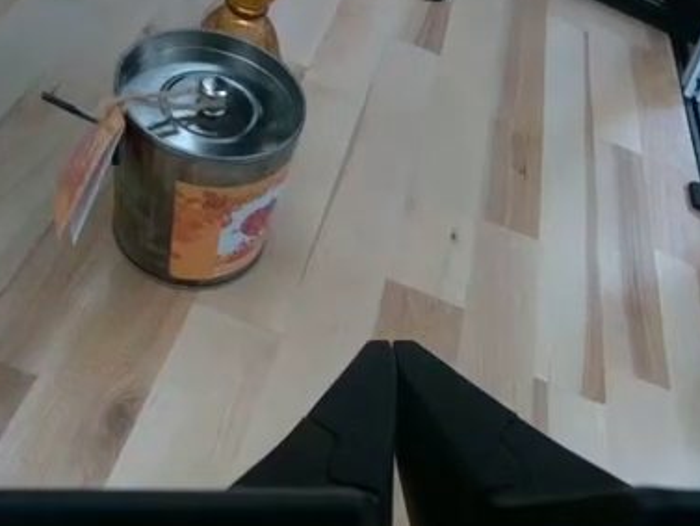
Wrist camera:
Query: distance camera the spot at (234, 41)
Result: 0.259 metres.
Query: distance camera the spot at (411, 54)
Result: 0.463 metres.
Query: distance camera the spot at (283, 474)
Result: 0.060 metres.
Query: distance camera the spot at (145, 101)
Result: 0.225 metres.
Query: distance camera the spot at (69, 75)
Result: 0.344 metres.
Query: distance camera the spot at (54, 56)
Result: 0.349 metres.
